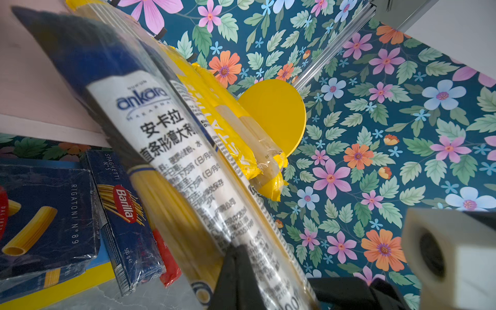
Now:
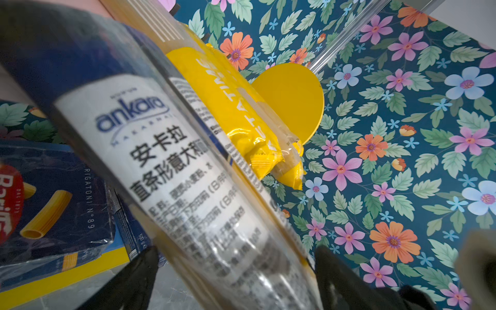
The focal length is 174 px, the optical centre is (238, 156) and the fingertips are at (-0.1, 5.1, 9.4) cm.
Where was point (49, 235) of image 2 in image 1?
[31, 252]
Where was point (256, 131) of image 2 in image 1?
[228, 148]
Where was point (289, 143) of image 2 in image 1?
[268, 156]
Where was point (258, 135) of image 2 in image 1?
[231, 151]
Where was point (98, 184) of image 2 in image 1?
[84, 199]
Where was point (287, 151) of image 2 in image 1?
[265, 164]
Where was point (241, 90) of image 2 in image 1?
[222, 107]
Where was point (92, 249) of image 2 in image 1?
[75, 265]
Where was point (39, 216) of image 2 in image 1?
[22, 232]
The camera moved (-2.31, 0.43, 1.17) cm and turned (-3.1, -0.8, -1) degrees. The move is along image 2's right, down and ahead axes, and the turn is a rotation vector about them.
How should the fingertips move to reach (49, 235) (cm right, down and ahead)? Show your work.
In image 1: (31, 252)
Lens distortion: small
With the camera's turn undone = (31, 252) rotated by (3.1, 0.8, 1) degrees = (41, 235)
Shift in x = 41 - 49 = -8 px, too small to triangulate
Depth ≈ 19.7 cm
Right of the camera ≈ -21.6 cm
Down from the camera ≈ 8.4 cm
Offset = (right, down, depth) - fingertips = (-21.6, 8.4, 19.7) - (-0.1, 5.1, 9.4) = (-21.5, 3.3, 10.3) cm
Would the fingertips close on that exact spot? no
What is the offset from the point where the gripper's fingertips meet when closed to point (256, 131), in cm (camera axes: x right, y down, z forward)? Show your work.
In image 1: (228, 148)
Lens distortion: small
With the camera's turn undone = (228, 148) rotated by (3.1, 0.8, 1) degrees = (231, 138)
Shift in x = 231 - 256 = -25 px
Pixels from centre = 231 - 238 = -7 px
Depth = (focal length * move right - pixels from centre * move ahead) / shift = (174 * (-2.31) - (-7) * 1.17) / (-25) = (-401.94 - (-8.19)) / (-25) = -393.75 / (-25) = 15.8 cm
Right of the camera ≈ 1.6 cm
Down from the camera ≈ -2.1 cm
Offset = (right, down, depth) - fingertips = (1.6, -2.1, 15.8) - (-0.1, 5.1, 9.4) = (1.7, -7.2, 6.4) cm
Would the fingertips close on that exact spot? no
